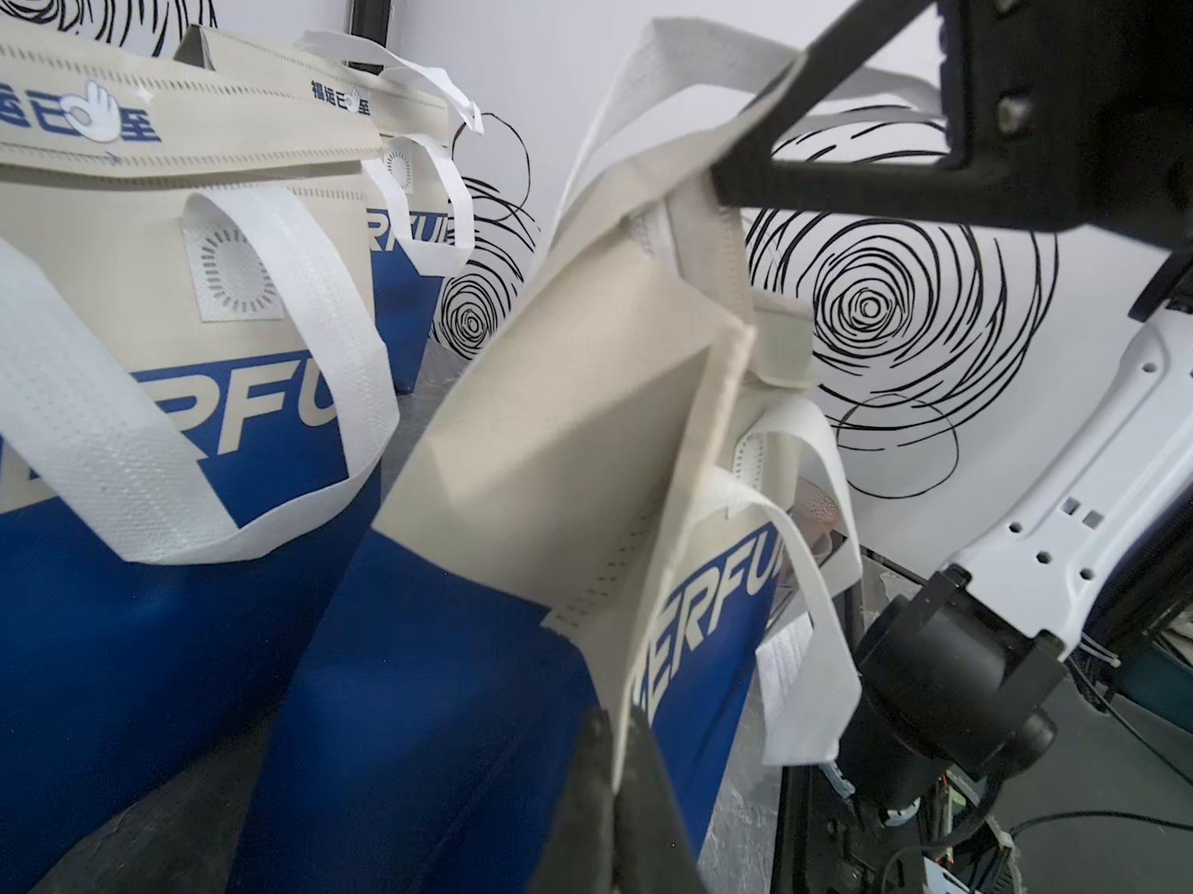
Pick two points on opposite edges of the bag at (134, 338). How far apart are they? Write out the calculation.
True span ≈ 25.1 cm
Endpoints: (134, 57), (134, 799)
Span in pixels = 799 − 57 = 742 px
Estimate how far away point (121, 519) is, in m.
0.129
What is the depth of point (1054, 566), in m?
0.272
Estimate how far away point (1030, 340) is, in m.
0.502
